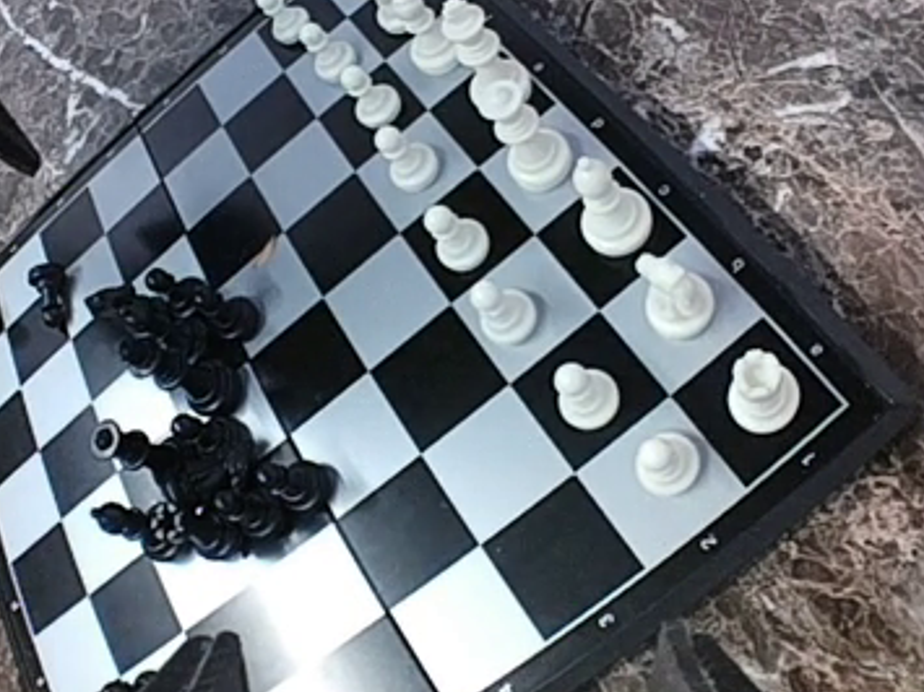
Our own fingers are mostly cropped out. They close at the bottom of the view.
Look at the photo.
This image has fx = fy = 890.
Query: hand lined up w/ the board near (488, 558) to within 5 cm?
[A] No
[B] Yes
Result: A
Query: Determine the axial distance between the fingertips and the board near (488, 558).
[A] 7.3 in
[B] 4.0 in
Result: B
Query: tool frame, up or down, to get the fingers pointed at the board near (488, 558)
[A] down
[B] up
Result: A
